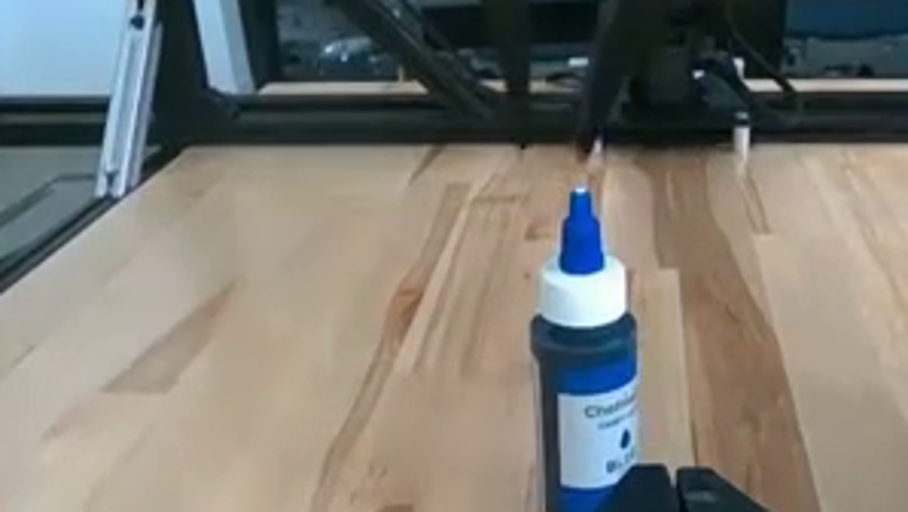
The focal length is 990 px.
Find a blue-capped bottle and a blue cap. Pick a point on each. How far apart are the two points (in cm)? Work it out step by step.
Blue-capped bottle: pixel (580, 330), depth ≈ 30.4 cm
Blue cap: pixel (580, 257), depth ≈ 30.3 cm
Offset across the image ≈ 2.2 cm
Depth offset = 30.4 − 30.3 = 0.1 cm
Total distance = √(offset across the image² + depth offset²) = √(2.2² + 0.1²) = 2.2 cm
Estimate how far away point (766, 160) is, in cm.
69.3
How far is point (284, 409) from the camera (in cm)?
41.9
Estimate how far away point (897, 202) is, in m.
0.618
